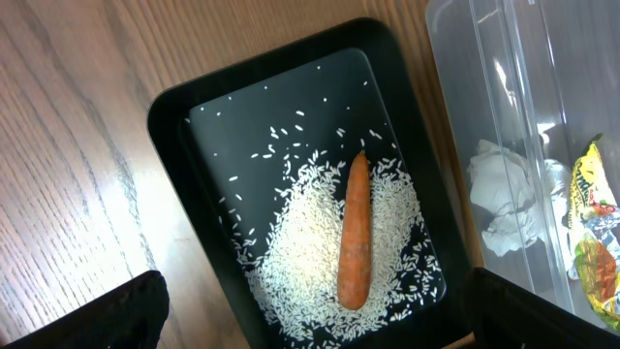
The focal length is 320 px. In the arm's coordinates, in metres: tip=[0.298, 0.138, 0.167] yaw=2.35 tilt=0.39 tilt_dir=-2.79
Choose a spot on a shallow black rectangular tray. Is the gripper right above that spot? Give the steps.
Shallow black rectangular tray: pixel (360, 42)
Spot straight below the gripper: (277, 194)
Offset right in the picture: about 0.067 m
Offset up in the picture: about 0.125 m
Picture right, in the arm's axes = (cos(yaw), sin(yaw)) = (cos(2.35), sin(2.35)) = (-0.703, 0.711)
Picture up, in the arm's axes = (-sin(yaw), cos(yaw)) = (-0.711, -0.703)
Move = offset right * picture right + offset up * picture up = 0.067 * (-0.703, 0.711) + 0.125 * (-0.711, -0.703) = (-0.136, -0.040) m
New position = tip + move = (0.298, 0.138) + (-0.136, -0.040) = (0.162, 0.098) m
Distance to move = sqrt((-0.136)^2 + (-0.040)^2) = 0.142 m
Lined up (within 0.02 m)? 0.142 >= 0.02, so no
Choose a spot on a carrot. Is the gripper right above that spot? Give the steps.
Carrot: pixel (356, 257)
Spot straight below the gripper: (277, 194)
Offset right in the picture: about 0.062 m
Offset up in the picture: about -0.048 m
Picture right, in the arm's axes = (cos(yaw), sin(yaw)) = (cos(2.35), sin(2.35)) = (-0.703, 0.711)
Picture up, in the arm's axes = (-sin(yaw), cos(yaw)) = (-0.711, -0.703)
Move = offset right * picture right + offset up * picture up = 0.062 * (-0.703, 0.711) + (-0.048) * (-0.711, -0.703) = (-0.009, 0.078) m
New position = tip + move = (0.298, 0.138) + (-0.009, 0.078) = (0.289, 0.216) m
Distance to move = sqrt((-0.009)^2 + 0.078^2) = 0.079 m
Lined up (within 0.02 m)? 0.079 >= 0.02, so no
